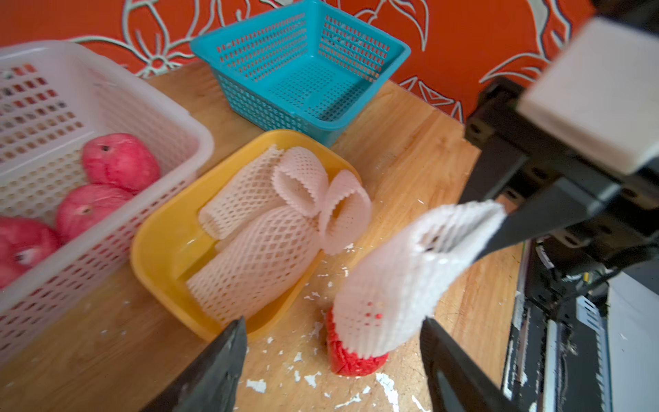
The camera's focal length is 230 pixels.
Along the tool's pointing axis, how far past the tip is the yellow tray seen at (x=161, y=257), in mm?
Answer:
130 mm
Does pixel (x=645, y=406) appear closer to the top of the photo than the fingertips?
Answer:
no
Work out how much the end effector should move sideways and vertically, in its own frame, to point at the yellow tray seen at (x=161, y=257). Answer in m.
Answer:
left 0.183 m, down 0.074 m
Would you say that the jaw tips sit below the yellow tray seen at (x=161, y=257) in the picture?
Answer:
yes
